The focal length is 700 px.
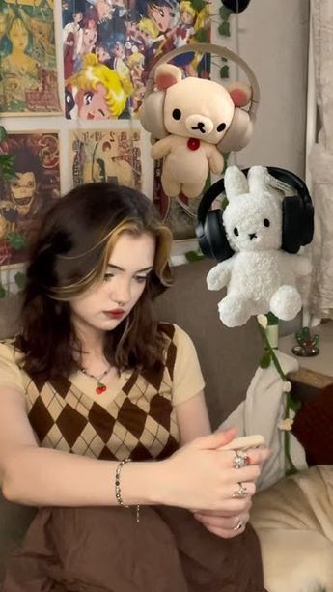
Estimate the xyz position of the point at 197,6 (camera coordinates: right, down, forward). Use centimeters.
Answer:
(7, -66, 162)

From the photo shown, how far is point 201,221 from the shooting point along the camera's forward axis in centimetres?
107

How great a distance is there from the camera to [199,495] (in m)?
0.90

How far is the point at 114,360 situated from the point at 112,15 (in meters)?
0.73

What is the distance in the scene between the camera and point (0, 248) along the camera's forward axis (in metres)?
1.35

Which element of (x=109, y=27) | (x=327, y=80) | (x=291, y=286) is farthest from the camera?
(x=327, y=80)

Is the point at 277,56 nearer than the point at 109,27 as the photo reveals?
No

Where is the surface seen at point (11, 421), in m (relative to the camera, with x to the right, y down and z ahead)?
(-0.23, 0.19, 1.06)

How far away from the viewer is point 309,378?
5.48 ft

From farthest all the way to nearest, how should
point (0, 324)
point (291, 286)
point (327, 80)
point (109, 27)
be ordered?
point (327, 80)
point (109, 27)
point (0, 324)
point (291, 286)

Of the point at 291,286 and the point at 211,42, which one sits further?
the point at 211,42

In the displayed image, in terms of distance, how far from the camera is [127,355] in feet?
4.07

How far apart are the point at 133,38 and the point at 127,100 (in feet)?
0.43

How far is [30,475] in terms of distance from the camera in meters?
0.98

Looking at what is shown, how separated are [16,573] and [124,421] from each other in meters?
0.30

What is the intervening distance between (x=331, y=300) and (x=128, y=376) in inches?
31.8

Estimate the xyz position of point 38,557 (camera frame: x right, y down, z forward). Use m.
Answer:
(-0.19, 0.38, 1.03)

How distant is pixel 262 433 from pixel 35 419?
57cm

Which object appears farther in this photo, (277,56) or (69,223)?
(277,56)

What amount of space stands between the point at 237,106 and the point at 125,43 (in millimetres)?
338

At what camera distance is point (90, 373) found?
121 cm

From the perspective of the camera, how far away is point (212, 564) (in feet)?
3.46

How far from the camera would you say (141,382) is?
1.25 meters
